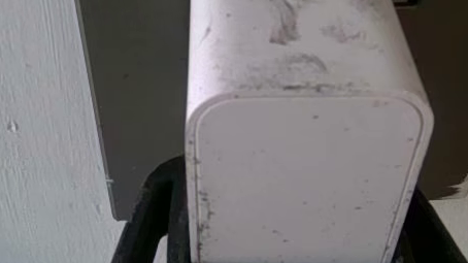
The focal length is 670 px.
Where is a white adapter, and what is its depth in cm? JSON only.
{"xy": [308, 108], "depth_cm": 8.2}
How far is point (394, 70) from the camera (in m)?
0.084
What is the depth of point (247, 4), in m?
0.093
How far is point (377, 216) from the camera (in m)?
0.095
